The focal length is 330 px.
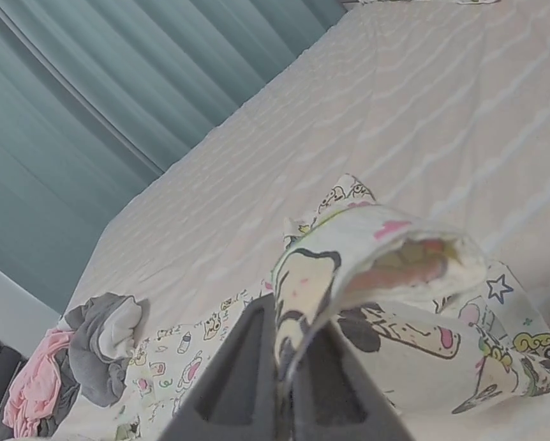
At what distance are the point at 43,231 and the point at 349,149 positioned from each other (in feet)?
7.28

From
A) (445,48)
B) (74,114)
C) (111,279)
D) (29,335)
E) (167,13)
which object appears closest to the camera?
(445,48)

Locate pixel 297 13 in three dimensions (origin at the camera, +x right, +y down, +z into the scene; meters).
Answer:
(0.113, -0.977, 1.376)

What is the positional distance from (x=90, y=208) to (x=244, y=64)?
1275 millimetres

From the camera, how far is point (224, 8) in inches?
51.87

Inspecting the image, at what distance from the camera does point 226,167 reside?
3.159 ft

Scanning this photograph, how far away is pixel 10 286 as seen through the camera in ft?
7.25

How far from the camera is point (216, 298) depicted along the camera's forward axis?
576 mm

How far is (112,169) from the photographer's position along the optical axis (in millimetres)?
1750

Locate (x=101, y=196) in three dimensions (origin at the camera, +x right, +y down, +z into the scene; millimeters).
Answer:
(-1030, -102, 1854)

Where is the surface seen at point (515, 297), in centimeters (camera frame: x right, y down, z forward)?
(20.2, 7.6, 25.2)

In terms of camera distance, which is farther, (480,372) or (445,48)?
(445,48)

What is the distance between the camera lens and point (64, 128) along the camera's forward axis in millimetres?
1576

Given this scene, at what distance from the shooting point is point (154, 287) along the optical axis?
0.79 meters

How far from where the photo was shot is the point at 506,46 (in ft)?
1.30

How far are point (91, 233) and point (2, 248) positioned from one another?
79.4 centimetres

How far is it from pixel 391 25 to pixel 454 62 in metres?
0.34

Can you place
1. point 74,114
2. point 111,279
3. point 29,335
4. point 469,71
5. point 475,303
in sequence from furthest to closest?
1. point 29,335
2. point 74,114
3. point 111,279
4. point 469,71
5. point 475,303

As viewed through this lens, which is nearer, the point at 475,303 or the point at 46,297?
the point at 475,303

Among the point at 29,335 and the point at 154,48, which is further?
the point at 29,335

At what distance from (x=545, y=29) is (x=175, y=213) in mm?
1015

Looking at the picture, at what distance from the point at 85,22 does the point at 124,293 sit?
128.5 cm

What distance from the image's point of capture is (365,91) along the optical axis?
64.3 centimetres
